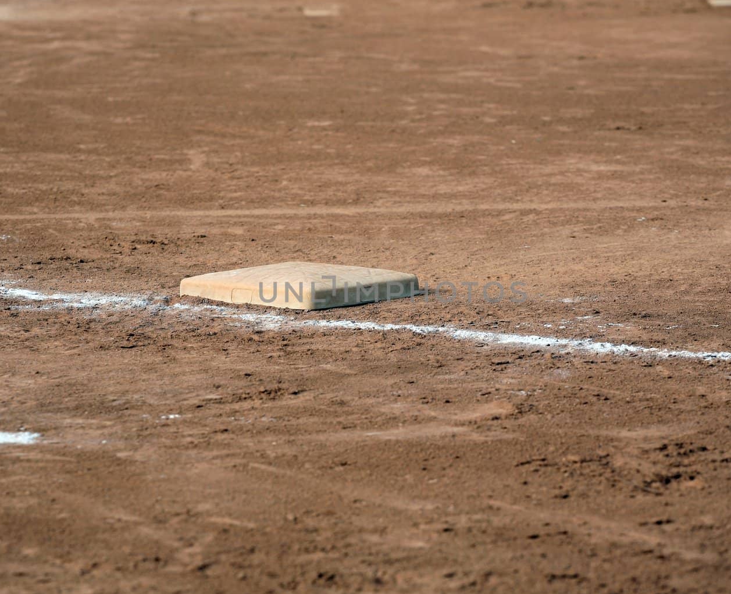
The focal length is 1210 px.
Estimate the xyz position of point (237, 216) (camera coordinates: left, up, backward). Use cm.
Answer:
(75, 47, -707)

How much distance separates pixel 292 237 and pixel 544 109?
3841 mm

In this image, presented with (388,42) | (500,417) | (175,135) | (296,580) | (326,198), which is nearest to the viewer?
(296,580)

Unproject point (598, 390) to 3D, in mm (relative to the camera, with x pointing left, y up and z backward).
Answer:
(-851, -340, -4403)

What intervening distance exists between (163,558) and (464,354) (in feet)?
6.20

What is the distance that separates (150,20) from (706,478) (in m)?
11.9

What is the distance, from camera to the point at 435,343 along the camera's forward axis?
4950 millimetres

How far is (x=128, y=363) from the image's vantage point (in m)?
4.74

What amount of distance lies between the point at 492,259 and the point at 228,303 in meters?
1.48

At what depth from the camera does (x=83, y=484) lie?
12.1ft

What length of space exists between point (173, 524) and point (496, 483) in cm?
98

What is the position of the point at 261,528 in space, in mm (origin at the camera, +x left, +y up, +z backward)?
(292, -653, -3417)

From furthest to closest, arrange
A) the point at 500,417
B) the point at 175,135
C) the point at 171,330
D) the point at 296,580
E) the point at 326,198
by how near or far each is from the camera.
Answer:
the point at 175,135 → the point at 326,198 → the point at 171,330 → the point at 500,417 → the point at 296,580

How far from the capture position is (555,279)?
19.1 ft

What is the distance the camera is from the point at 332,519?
346 cm

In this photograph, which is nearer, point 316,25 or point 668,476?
point 668,476

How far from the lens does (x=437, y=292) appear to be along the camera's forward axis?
5.64 meters

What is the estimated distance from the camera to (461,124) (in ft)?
30.7

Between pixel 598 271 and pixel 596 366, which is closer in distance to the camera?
pixel 596 366

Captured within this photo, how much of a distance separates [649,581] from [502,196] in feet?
15.0

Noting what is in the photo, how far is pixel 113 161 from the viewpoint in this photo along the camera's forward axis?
8353 millimetres

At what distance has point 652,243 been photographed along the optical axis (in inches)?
254

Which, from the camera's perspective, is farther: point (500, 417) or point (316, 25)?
point (316, 25)
